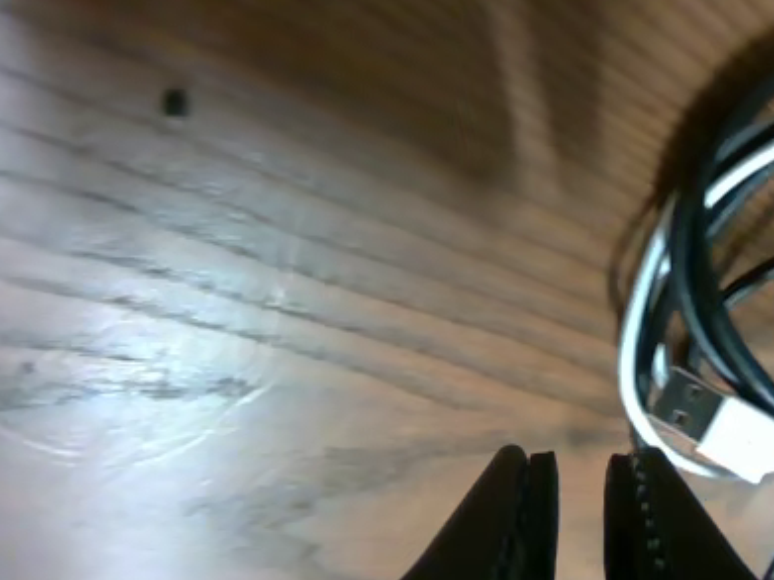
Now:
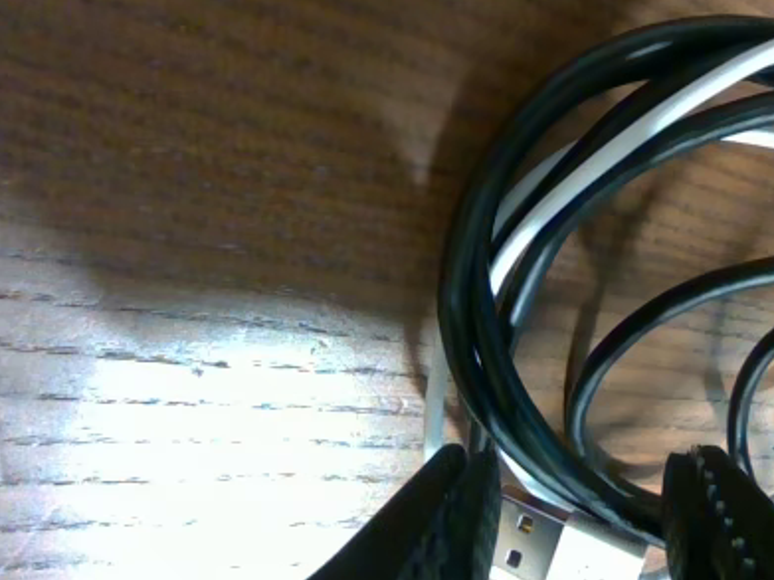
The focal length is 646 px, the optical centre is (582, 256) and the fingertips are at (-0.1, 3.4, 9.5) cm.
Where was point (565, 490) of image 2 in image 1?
[730, 370]
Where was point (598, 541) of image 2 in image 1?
[754, 411]
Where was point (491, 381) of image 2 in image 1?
[701, 265]
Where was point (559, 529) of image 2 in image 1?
[720, 400]
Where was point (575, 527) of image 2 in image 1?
[734, 400]
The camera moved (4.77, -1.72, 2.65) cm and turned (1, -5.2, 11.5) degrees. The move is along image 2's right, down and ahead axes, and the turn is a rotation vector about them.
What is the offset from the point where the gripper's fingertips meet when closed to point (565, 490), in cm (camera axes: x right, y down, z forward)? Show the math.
Match in image 1: (730, 370)
Lens distortion: small
Corrected for the turn = (730, 370) rotated by (-1, 5.2, -11.5) degrees = (815, 346)
Parallax in x = 815 - 565 = 250 px
Pixels from centre = 815 - 582 = 233 px
Depth = (focal length × move right - pixels from centre × move ahead) / parallax = (646 × 4.77 - 233 × 2.65) / 250 = (3081.42 - 617.45) / 250 = 2463.97 / 250 = 9.9 cm
Right of the camera = (x - centre x) × depth / focal length = (565 - 582) × 9.9 / 646 = -0.3 cm
Down from the camera = (y - centre y) × depth / focal length = (490 - 256) × 9.9 / 646 = 3.6 cm
From the fingertips = (right, down, depth) - fingertips = (-0.3, 3.6, 9.9) - (-0.1, 3.4, 9.5) = (-0.2, 0.2, 0.4) cm
Would the fingertips close on that exact spot? yes
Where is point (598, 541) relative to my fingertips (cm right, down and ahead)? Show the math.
Match in image 1: (754, 411)
Lens distortion: small
Corrected for the turn = (754, 411) rotated by (-1, 5.2, -11.5) degrees = (849, 383)
Parallax in x = 849 - 598 = 251 px
Pixels from centre = 849 - 582 = 267 px
Depth = (focal length × move right - pixels from centre × move ahead) / parallax = (646 × 4.77 - 267 × 2.65) / 251 = (3081.42 - 707.55) / 251 = 2373.87 / 251 = 9.5 cm
Right of the camera = (x - centre x) × depth / focal length = (598 - 582) × 9.5 / 646 = 0.2 cm
Down from the camera = (y - centre y) × depth / focal length = (541 - 256) × 9.5 / 646 = 4.2 cm
From the fingertips = (right, down, depth) - fingertips = (0.2, 4.2, 9.5) - (-0.1, 3.4, 9.5) = (0.3, 0.8, 0.0) cm
Would the fingertips close on that exact spot? yes
